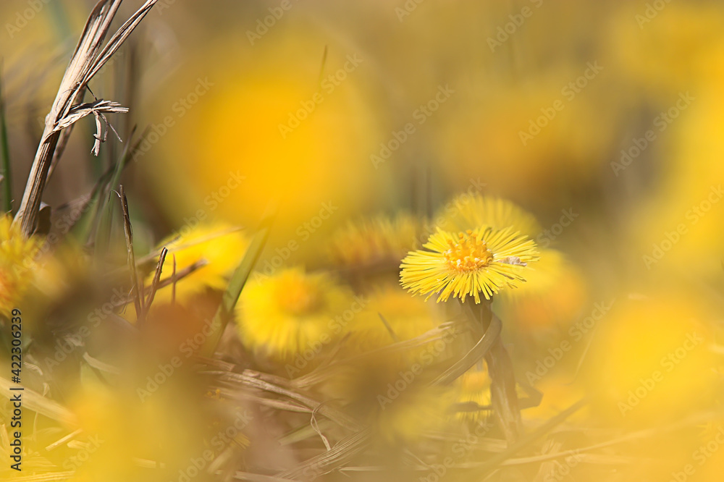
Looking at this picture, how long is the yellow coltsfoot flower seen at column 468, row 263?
26 millimetres or so.

